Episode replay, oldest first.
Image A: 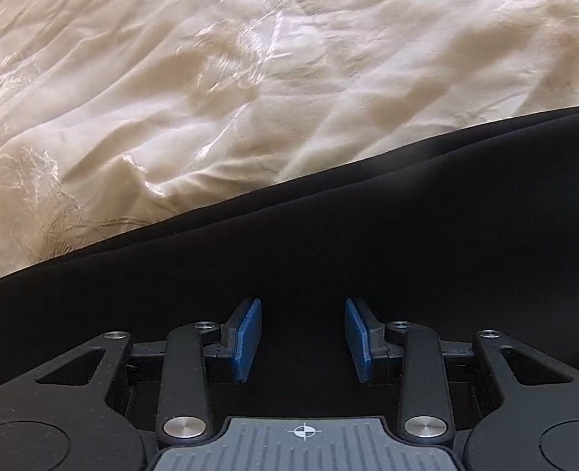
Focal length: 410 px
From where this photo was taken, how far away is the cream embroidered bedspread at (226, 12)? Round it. roughly 18 centimeters
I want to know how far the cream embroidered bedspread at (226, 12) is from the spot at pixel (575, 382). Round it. roughly 21 centimeters
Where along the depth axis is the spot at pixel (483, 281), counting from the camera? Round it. roughly 13 centimeters
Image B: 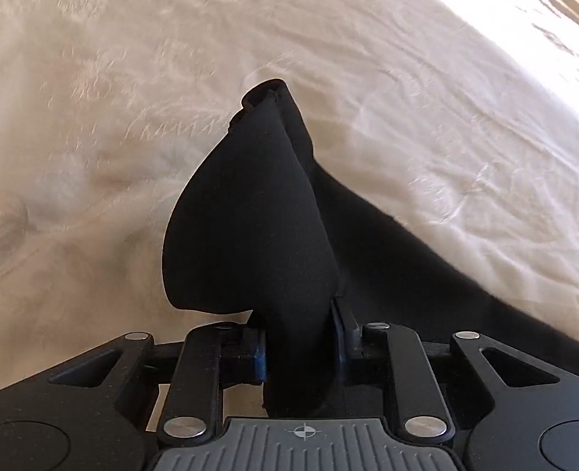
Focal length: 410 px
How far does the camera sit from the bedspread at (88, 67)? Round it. roughly 24 centimeters
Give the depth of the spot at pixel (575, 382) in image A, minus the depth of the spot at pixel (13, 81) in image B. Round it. -15 centimeters
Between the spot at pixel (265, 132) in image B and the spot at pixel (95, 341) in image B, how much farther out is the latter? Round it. roughly 5 centimeters
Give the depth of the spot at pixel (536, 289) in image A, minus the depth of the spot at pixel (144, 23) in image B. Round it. -16 centimeters
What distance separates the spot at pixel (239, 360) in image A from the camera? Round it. roughly 10 centimeters
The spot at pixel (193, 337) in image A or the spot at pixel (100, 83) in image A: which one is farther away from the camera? the spot at pixel (100, 83) in image A
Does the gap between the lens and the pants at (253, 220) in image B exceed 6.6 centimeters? yes
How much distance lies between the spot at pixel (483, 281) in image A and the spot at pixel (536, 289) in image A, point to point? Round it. roughly 2 centimeters
